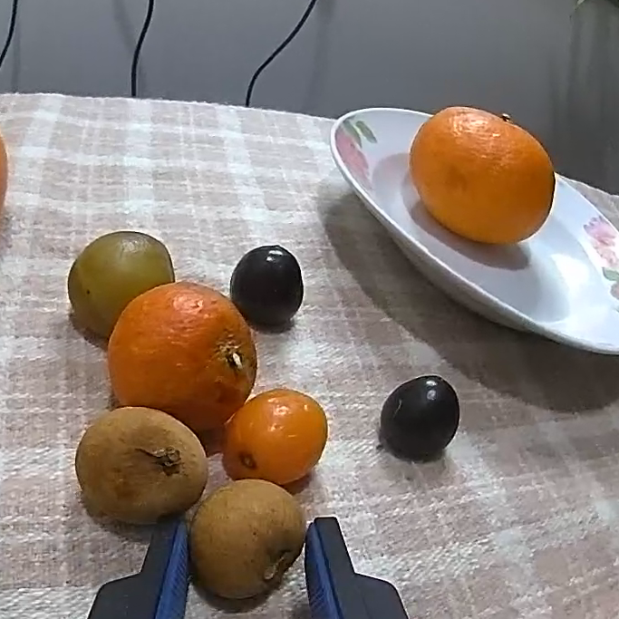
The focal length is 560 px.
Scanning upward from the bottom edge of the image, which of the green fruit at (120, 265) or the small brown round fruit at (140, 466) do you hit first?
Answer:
the small brown round fruit
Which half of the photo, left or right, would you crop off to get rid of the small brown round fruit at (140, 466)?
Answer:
left
